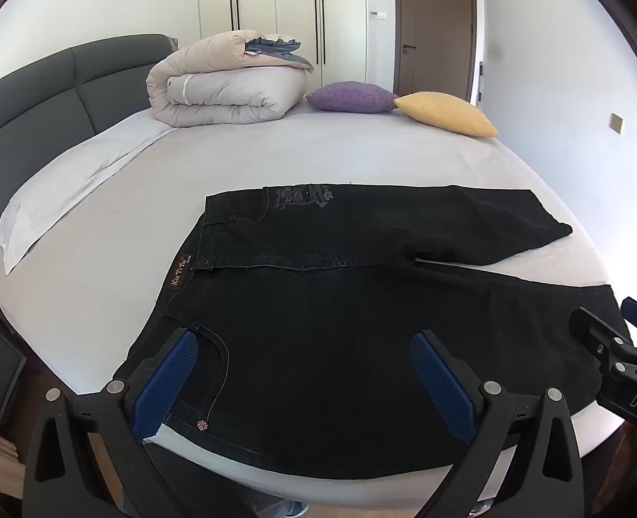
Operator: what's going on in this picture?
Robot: a pair of black pants is spread out on a white bed with robot grippers in front of it, and folded bedding and two colorful cushions sit at the far side.
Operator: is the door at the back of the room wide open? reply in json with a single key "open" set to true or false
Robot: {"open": false}
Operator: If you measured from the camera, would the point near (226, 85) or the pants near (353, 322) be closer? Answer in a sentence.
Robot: That would be the pants.
